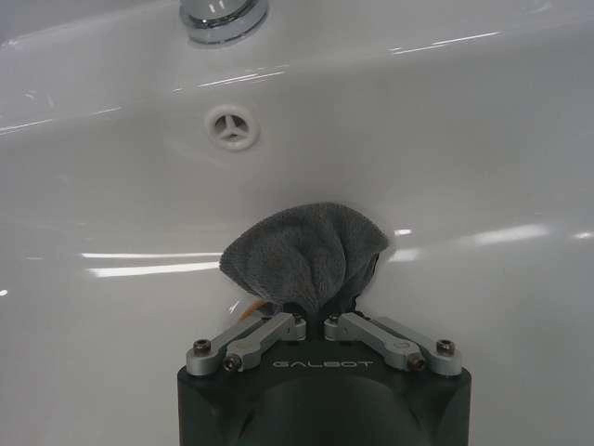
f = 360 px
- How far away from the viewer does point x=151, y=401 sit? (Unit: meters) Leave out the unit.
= 0.24
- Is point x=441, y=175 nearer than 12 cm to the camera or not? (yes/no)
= no
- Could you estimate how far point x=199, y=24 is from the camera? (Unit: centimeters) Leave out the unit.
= 20
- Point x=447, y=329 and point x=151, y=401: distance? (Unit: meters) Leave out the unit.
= 0.20
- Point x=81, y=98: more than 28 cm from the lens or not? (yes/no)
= no
